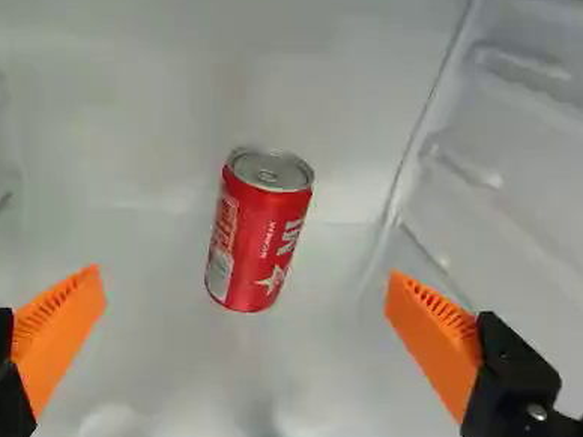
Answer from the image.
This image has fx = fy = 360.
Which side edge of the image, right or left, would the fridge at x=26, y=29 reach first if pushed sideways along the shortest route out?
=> left
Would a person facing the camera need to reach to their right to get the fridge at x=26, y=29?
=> yes
